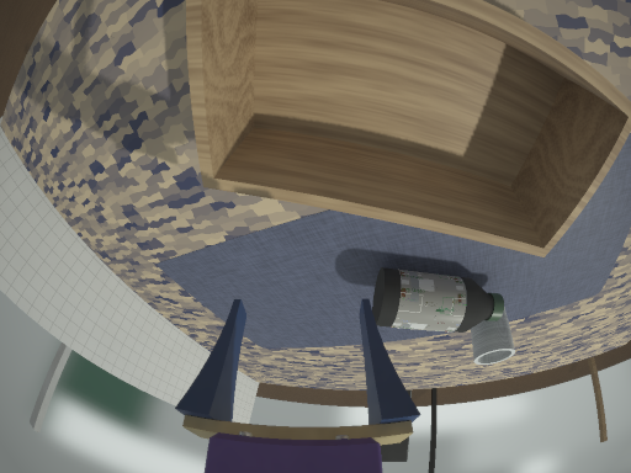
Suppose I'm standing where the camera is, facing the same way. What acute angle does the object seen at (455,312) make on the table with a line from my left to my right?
2°

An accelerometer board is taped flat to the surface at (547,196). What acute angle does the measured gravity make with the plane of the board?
0°

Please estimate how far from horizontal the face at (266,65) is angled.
0°

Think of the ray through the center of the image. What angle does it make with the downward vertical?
46°

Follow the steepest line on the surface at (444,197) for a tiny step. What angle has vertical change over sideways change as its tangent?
90°

